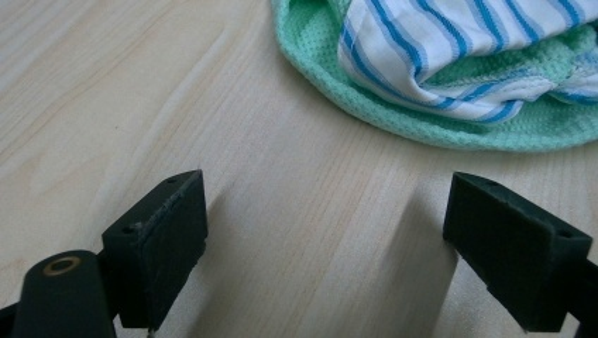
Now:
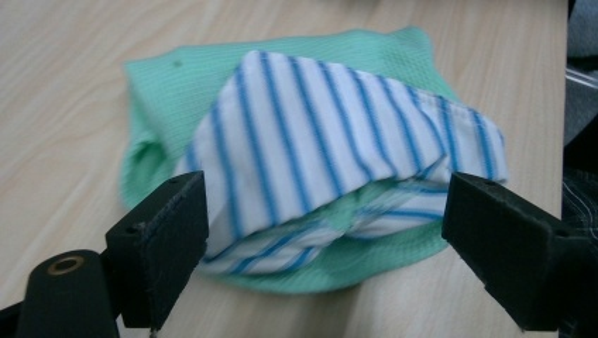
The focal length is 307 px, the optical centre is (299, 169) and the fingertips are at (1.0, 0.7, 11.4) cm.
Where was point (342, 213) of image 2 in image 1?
[556, 60]
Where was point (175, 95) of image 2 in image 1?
out of view
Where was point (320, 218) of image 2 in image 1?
[527, 67]
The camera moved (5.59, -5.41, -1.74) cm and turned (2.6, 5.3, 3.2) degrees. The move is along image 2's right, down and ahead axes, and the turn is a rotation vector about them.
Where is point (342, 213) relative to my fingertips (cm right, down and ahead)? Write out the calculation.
Same point in image 1: (556, 60)
Lens distortion: small
Without the rotation = (556, 60) rotated by (-2.6, -5.3, -3.2) degrees = (502, 70)
Parallax in x = 502 - 342 = 160 px
Pixels from centre = 502 - 299 = 203 px
Depth = (focal length * move right - pixels from centre * move ahead) / parallax = (307 * 5.59 - 203 * (-1.74)) / 160 = (1716.13 - (-353.22)) / 160 = 2069.35 / 160 = 12.9 cm
Right of the camera = (x - centre x) * depth / focal length = (342 - 299) * 12.9 / 307 = 1.8 cm
Down from the camera = (y - centre y) * depth / focal length = (213 - 169) * 12.9 / 307 = 1.8 cm
From the fingertips = (right, down, depth) - fingertips = (1.8, 1.8, 12.9) - (1.0, 0.7, 11.4) = (0.8, 1.1, 1.5) cm
Between the fingers? maybe
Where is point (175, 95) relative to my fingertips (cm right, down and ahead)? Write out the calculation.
Same point in image 1: out of view, so can't triangulate
Depth by eye ≈ 13.9 cm
Right of the camera = (x - centre x) * depth / focal length = (175 - 299) * 13.9 / 307 = -5.6 cm
Down from the camera = (y - centre y) * depth / focal length = (95 - 169) * 13.9 / 307 = -3.4 cm
From the fingertips = (right, down, depth) - fingertips = (-5.6, -3.4, 13.9) - (1.0, 0.7, 11.4) = (-6.6, -4.1, 2.5) cm
Between the fingers? no
